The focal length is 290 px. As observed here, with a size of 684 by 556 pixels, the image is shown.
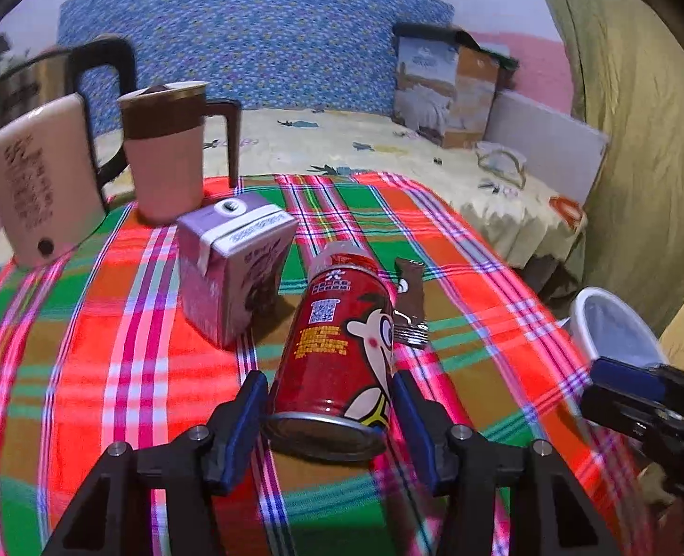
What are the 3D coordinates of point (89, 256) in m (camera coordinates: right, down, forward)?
(-0.231, -0.026, 0.192)

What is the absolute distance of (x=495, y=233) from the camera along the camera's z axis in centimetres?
64.2

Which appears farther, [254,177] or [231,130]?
[254,177]

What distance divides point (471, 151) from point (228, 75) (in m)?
1.11

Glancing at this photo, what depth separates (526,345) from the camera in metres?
0.19

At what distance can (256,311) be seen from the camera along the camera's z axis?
15.5cm

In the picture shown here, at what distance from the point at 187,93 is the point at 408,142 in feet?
3.22

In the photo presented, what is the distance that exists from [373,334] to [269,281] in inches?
2.52

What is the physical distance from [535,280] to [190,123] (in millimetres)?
1217

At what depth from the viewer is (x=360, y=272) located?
0.14m

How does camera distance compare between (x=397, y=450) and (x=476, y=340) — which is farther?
(x=476, y=340)

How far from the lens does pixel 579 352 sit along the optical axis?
0.19 m

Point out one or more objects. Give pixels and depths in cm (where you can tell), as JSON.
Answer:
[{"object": "brown wrapper", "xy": [409, 301], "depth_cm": 19.0}, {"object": "purple drink carton", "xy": [232, 272], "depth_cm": 11.5}, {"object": "pink jug", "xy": [165, 154], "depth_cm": 20.2}, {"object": "red cartoon can", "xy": [339, 348], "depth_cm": 10.8}, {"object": "plaid tablecloth", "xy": [112, 348], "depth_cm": 13.4}, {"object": "beige kettle", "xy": [38, 192]}]

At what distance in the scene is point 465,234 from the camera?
308 millimetres

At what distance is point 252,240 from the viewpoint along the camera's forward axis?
4.69 inches

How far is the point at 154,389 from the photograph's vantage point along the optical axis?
0.12 metres

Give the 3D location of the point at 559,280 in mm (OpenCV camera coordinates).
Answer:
(906, -9, 958)

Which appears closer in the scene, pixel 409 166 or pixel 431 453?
pixel 431 453
